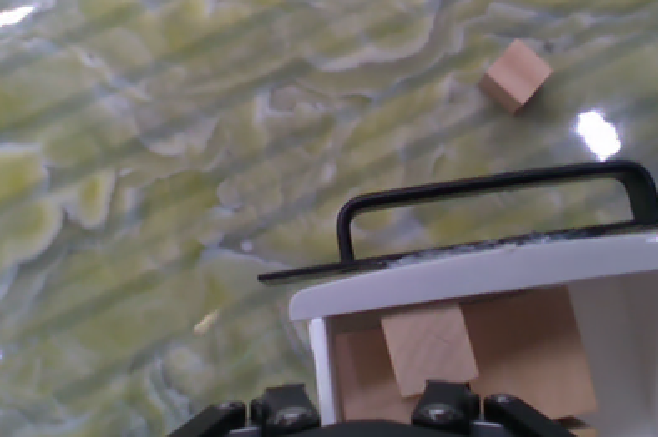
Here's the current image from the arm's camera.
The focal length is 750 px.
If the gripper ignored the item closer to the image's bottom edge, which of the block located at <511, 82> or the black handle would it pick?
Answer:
the block
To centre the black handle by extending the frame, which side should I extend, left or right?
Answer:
right
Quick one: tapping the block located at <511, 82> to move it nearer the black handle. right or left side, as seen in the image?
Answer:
left
